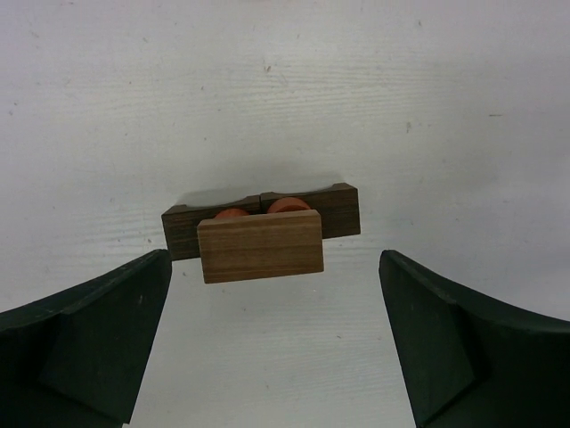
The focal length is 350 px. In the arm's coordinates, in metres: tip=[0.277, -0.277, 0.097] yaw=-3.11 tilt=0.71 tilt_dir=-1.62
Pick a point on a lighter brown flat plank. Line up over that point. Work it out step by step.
Lighter brown flat plank: at (260, 247)
Where the gripper would land: (269, 257)
Gap right in the image ≈ -0.005 m
Gap up in the image ≈ 0.005 m
Image right, in the arm's axes = (cos(yaw), sin(yaw)) = (cos(-3.11), sin(-3.11)) = (-1.000, -0.032)
Image up, in the arm's axes = (-sin(yaw), cos(yaw)) = (0.032, -1.000)
Move = gap right × image right + gap up × image up = -0.005 × (-1.000, -0.032) + 0.005 × (0.032, -1.000) = (0.005, -0.005) m
New position = tip + move = (0.277, -0.277) + (0.005, -0.005) = (0.282, -0.282) m
Length of the move = √(0.005² + (-0.005)²) = 0.007 m
Lined up before moving (within 0.02 m)? 0.007 < 0.02, so yes
